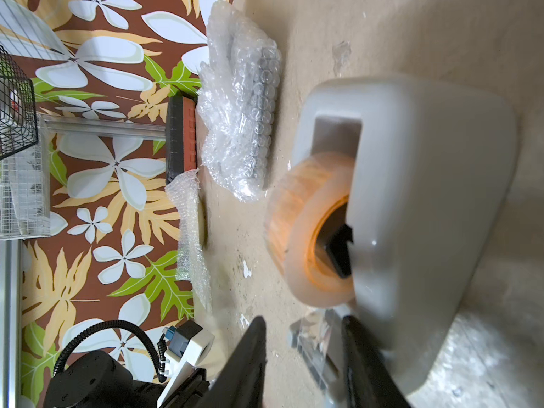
So how far away from us is the bubble wrap at x=239, y=77 in this picture in inches? Round it. Format: JSON
=> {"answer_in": 7}
Should the end effector go left or right so it's aligned with the bubble wrap at x=239, y=77? Format: JSON
=> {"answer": "left"}
How far up or down in the gripper frame must the TCP shift to be aligned with the bubble wrap at x=239, y=77 in inches? Round it. Format: JSON Count up as positive.
=> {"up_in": 3}
